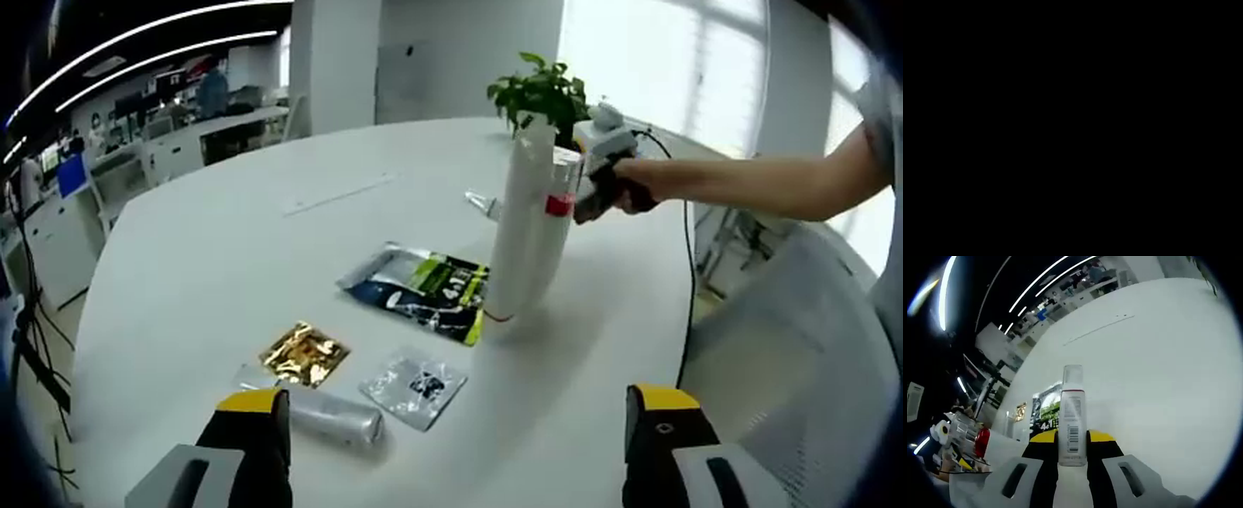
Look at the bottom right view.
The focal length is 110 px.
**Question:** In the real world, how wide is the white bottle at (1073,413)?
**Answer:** About 2.7 cm.

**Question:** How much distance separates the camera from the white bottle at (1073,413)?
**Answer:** About 10.7 cm.

